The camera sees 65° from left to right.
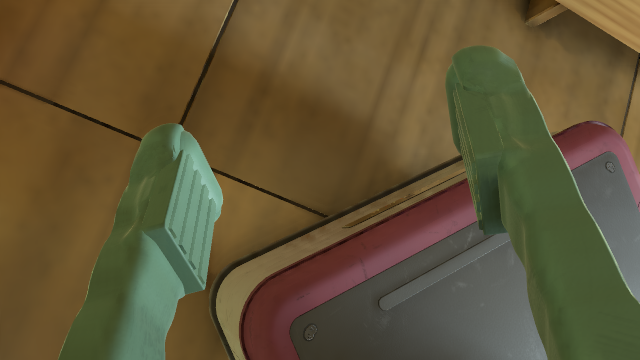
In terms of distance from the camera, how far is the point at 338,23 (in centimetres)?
63.7

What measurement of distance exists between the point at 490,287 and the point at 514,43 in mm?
464

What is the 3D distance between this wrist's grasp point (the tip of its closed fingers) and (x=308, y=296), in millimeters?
223

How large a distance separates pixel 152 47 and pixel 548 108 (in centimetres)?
54.7

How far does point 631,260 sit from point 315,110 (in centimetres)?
36.2

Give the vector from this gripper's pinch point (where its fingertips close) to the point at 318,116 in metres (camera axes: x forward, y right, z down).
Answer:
(0.480, -0.003, -0.066)

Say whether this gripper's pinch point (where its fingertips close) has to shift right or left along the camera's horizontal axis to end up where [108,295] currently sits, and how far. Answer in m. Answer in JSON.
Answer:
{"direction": "left", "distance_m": 0.041}

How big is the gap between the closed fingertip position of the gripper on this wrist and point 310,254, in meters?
0.251

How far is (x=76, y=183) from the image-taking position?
1.705 feet

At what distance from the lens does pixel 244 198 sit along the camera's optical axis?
57.5cm

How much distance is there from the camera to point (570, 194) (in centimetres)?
8.3

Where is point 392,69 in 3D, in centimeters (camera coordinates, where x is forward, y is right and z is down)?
(65.5, 9.4, -14.3)

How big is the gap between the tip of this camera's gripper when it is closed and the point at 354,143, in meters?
0.494

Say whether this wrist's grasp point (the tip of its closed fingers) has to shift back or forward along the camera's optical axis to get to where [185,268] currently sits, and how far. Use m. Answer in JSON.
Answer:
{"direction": "back", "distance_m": 0.023}

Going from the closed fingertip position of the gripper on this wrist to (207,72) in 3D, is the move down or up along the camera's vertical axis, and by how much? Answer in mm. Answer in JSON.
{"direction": "up", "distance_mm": 111}

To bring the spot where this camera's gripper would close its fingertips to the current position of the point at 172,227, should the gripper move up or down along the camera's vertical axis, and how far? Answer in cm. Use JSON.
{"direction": "down", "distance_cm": 2.1}

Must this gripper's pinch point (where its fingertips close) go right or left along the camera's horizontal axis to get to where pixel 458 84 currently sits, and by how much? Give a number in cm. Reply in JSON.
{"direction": "right", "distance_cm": 3.1}

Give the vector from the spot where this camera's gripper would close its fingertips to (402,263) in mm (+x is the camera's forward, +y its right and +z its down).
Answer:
(228, 58, 71)

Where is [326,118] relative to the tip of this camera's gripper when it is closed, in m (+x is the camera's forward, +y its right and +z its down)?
(0.483, 0.007, -0.064)

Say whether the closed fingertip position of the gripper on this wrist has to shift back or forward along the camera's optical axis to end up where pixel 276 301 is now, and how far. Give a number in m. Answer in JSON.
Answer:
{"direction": "forward", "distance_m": 0.199}
